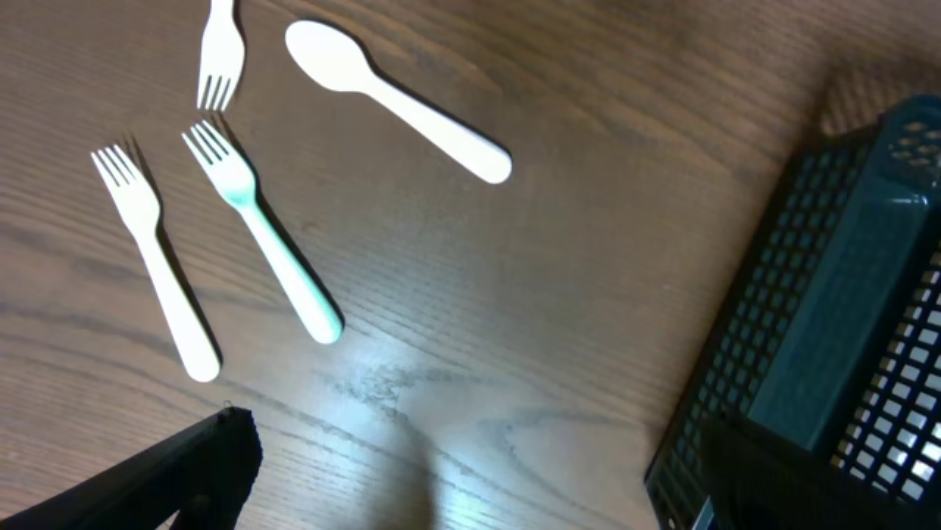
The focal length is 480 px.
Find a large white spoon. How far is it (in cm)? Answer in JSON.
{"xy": [328, 53], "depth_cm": 29.8}
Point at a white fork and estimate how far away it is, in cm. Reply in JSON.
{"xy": [128, 186], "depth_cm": 30.8}
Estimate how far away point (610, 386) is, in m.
0.333
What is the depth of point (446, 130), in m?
0.305
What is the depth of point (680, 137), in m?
0.311
